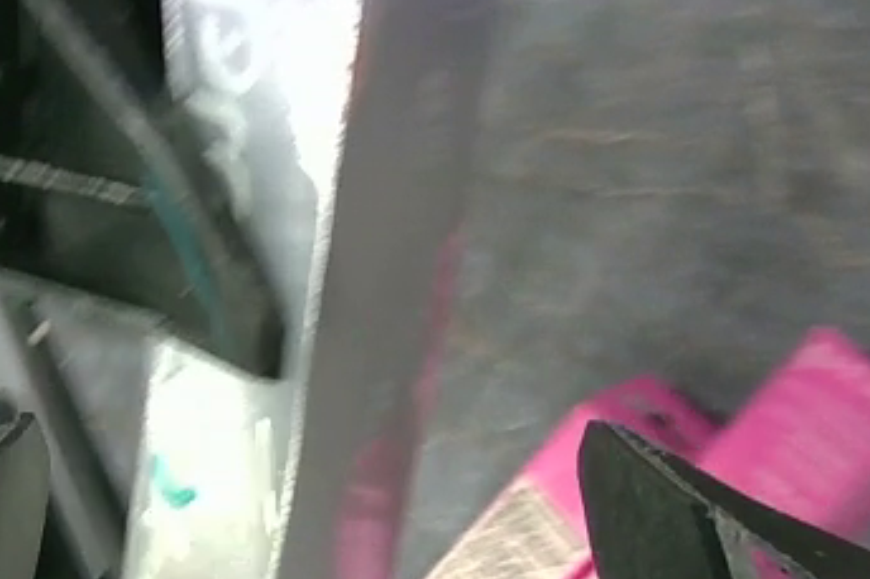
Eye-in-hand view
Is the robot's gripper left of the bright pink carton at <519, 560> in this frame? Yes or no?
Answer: Yes
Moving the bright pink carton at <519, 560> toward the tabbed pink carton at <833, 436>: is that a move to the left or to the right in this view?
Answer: Right
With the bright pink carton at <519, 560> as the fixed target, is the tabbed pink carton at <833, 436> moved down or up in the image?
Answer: Down
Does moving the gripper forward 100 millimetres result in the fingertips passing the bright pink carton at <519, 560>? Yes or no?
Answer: Yes
